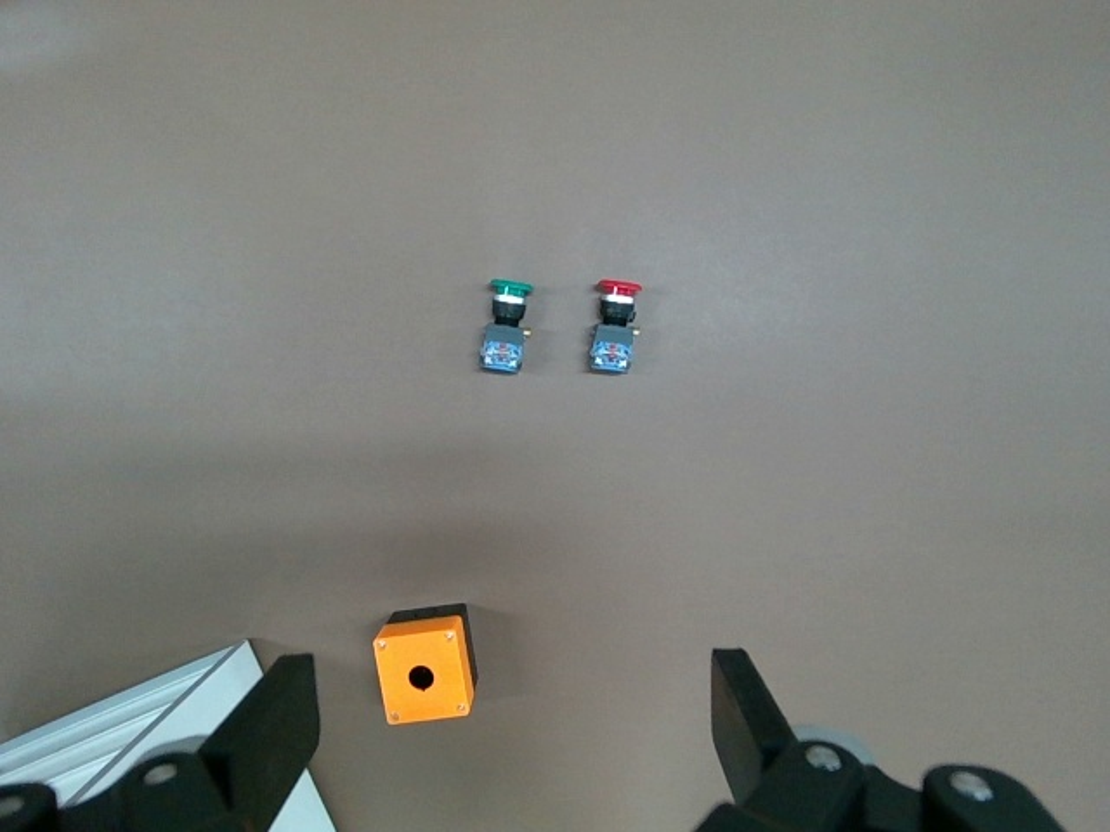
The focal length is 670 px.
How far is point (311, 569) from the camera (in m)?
0.629
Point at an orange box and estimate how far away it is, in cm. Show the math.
Pixel: (422, 650)
Opposite edges: (419, 610), (432, 720)
Size in the image = sqrt((432 - 419)^2 + (720 - 610)^2) = 111 px
Actual size ≈ 9.5 cm
Depth = focal length * actual size / size in the image = 670 * 9.5 / 111 = 57.3 cm
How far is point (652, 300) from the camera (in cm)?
59.9
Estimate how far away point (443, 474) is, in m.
0.618
